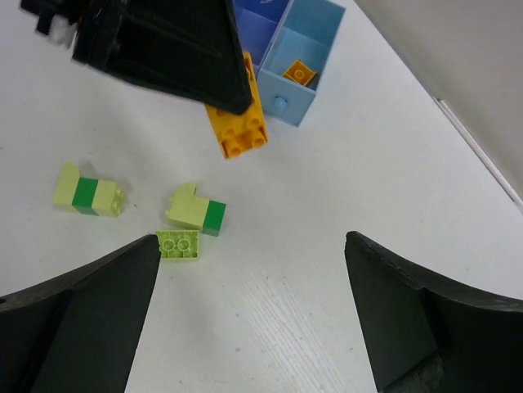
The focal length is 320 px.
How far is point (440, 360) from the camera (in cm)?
7.0
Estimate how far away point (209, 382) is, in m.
0.33
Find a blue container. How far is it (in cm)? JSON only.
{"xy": [288, 99], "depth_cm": 40.7}
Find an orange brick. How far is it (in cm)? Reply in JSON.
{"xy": [301, 73], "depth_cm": 42.8}
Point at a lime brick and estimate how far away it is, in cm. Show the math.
Location: (177, 244)
Opposite edges: (177, 230), (177, 259)
Span in the image = 259 − 230 = 29 px
True span ≈ 3.2 cm
Distance = focal length × true span / span in the image = 320 × 3.2 / 29 = 35.3 cm
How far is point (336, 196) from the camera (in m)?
0.43
